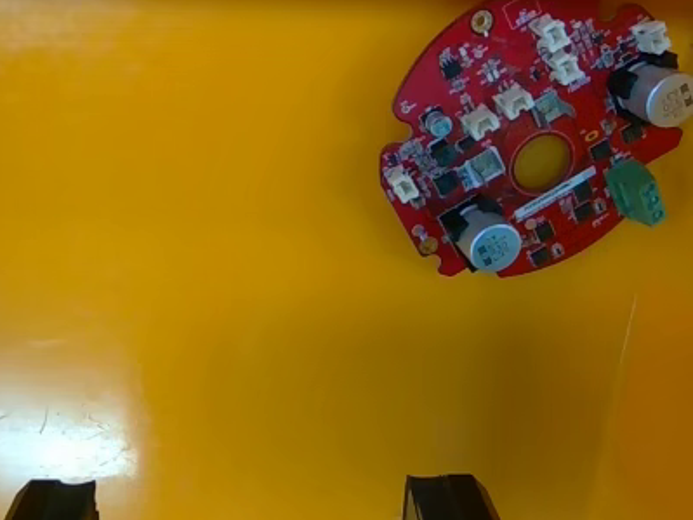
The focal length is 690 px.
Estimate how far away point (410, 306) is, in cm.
22.5
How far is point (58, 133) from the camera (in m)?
0.204
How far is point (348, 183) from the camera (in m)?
0.212
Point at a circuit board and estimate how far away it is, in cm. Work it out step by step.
Pixel: (468, 110)
Opposite edges: (415, 242), (645, 12)
Apparent size = √((645 - 415)² + (242 - 12)²) = 325 px
Physical size ≈ 9.2 cm
Distance = focal length · physical size / apparent size = 690 · 9.2 / 325 = 19.5 cm
